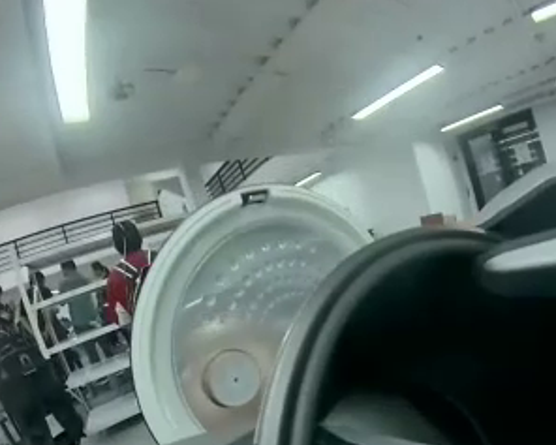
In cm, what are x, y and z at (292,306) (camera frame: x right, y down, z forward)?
(1.2, 7.5, 24.3)

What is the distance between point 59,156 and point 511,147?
775.6 cm

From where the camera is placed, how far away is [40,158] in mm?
2390

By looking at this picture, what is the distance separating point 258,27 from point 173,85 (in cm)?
91.7

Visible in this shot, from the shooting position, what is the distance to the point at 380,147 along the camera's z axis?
531.9 cm

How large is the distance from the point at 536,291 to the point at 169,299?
0.723 ft

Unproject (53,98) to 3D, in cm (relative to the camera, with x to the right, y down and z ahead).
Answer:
(-166.1, -100.9, 181.7)

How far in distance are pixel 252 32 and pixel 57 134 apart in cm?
197.2

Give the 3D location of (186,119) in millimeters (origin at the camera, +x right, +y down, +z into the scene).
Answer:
(-1027, -1202, 3197)

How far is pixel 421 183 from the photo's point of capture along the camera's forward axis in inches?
195.70

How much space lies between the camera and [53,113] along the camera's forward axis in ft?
6.533

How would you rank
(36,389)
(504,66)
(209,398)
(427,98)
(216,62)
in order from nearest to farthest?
(209,398)
(36,389)
(216,62)
(504,66)
(427,98)

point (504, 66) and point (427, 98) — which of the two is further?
point (427, 98)

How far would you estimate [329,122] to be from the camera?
4532mm

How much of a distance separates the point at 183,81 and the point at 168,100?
11.89 inches

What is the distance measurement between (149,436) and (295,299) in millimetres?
2685

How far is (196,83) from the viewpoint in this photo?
2628mm

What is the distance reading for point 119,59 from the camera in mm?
1912

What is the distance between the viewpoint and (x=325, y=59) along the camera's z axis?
281.9 centimetres

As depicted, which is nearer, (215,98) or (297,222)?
(297,222)

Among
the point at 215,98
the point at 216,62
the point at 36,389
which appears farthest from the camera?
the point at 215,98

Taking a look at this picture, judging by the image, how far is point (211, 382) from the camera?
180 mm

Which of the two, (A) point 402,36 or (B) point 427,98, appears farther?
(B) point 427,98
